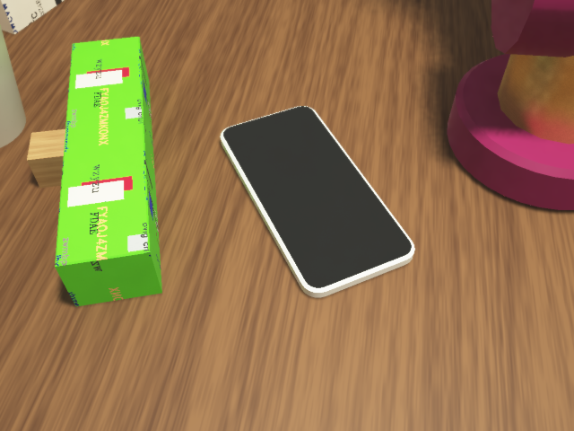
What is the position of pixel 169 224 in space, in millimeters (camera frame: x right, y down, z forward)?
(-72, 6, 359)

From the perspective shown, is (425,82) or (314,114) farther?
(425,82)

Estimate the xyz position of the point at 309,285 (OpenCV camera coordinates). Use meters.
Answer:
(0.013, 0.039, 0.321)

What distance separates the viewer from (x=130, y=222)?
0.309 meters

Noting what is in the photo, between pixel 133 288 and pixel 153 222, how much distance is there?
41 mm

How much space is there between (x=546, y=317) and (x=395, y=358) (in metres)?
0.088

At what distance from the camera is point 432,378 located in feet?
0.967

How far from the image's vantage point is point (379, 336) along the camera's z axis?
1.017 ft

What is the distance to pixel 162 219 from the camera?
0.362 metres

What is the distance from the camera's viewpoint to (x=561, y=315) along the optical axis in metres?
0.318

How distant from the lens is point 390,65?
18.21 inches

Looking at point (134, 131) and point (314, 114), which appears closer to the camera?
point (134, 131)

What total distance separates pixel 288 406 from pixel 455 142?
20.7cm

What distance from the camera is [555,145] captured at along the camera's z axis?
0.353 metres

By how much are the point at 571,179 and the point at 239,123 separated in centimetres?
21.9

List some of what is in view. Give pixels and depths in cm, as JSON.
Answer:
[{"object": "phone", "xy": [315, 201], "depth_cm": 36.0}]

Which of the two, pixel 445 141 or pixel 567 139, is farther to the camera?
pixel 445 141

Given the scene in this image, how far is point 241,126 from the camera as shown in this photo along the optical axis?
405mm
